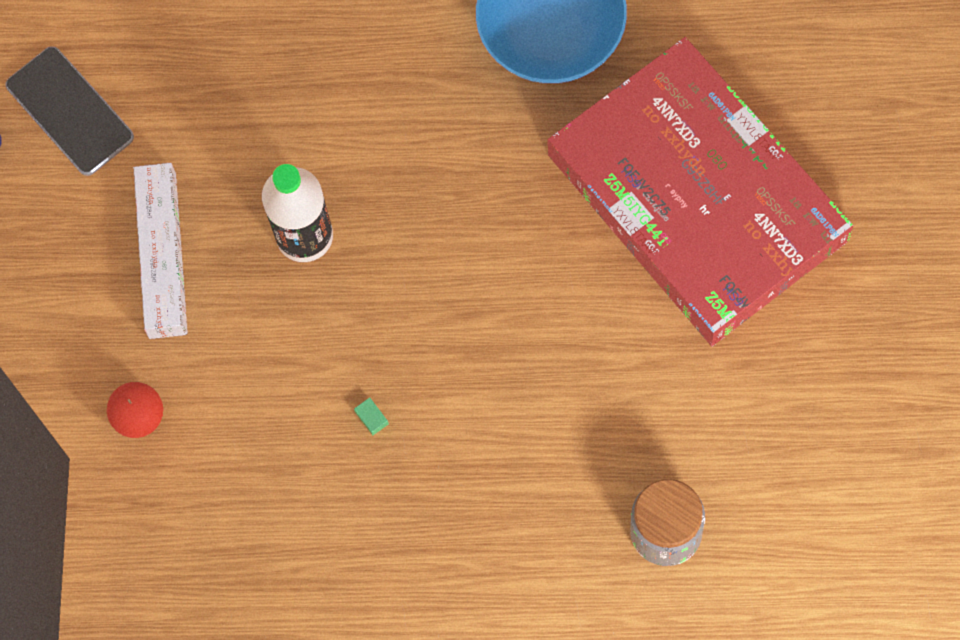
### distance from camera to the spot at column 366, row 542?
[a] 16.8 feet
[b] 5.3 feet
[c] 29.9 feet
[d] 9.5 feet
d

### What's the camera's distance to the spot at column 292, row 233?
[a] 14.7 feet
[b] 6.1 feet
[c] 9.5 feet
c

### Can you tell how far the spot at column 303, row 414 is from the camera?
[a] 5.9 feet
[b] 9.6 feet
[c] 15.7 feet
b

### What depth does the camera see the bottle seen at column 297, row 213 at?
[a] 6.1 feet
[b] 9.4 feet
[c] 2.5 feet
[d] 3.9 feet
b

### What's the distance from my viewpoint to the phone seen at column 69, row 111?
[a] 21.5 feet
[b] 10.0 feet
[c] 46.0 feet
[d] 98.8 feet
b

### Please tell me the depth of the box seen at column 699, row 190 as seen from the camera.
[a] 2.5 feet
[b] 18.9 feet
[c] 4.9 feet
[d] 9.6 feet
d

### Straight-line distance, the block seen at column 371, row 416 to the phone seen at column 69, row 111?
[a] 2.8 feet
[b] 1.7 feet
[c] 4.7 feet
b

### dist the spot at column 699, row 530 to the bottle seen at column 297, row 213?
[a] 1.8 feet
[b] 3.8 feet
a

